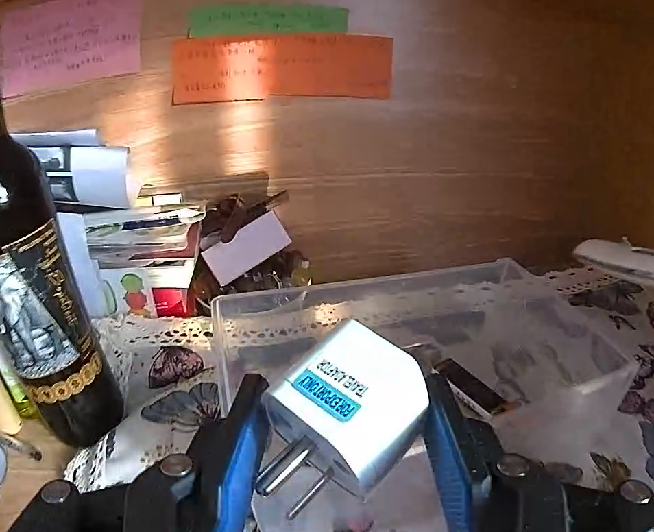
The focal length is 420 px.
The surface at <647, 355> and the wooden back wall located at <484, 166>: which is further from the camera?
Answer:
I'd go with the wooden back wall located at <484, 166>.
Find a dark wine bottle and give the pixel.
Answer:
<18, 262>
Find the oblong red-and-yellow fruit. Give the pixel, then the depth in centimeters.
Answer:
I don't see any oblong red-and-yellow fruit in this image.
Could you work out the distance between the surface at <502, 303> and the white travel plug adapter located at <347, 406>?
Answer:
approx 36.9 centimeters
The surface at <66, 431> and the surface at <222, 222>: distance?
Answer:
I'd say 21.1 centimeters.
